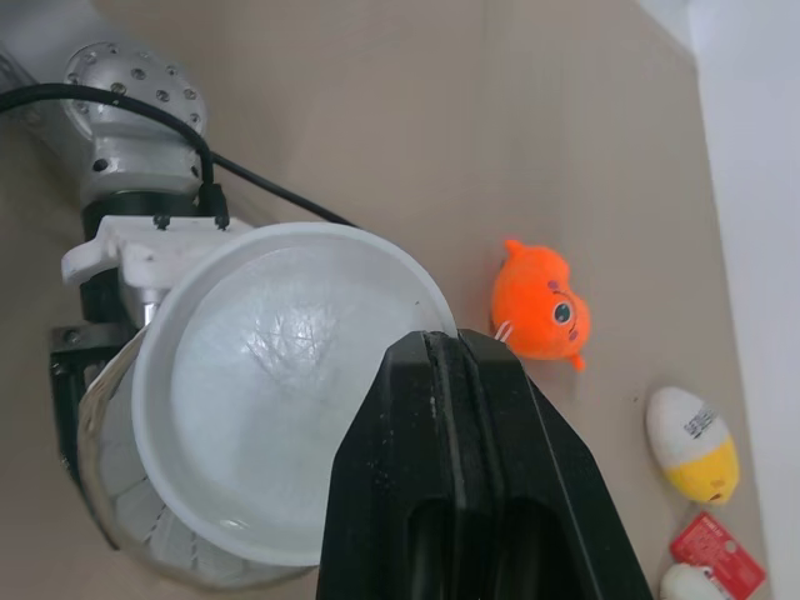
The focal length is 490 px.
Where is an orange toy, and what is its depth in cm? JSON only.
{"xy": [543, 321], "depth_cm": 33.2}
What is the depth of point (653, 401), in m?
0.42
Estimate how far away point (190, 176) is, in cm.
22.1
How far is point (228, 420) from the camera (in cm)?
10.0
